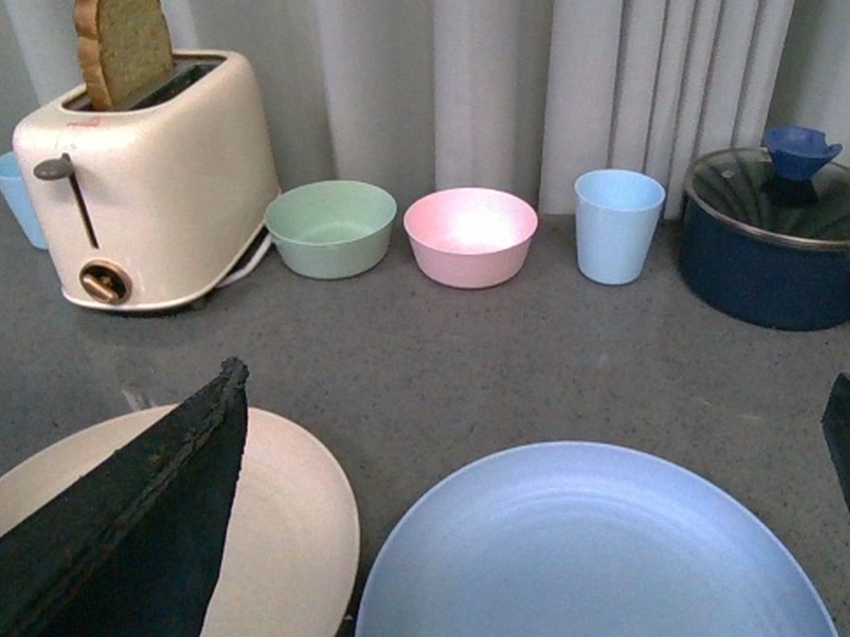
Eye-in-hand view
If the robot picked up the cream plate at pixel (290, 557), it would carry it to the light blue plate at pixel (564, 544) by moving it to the right in the frame.
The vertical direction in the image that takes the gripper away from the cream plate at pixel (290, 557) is up.
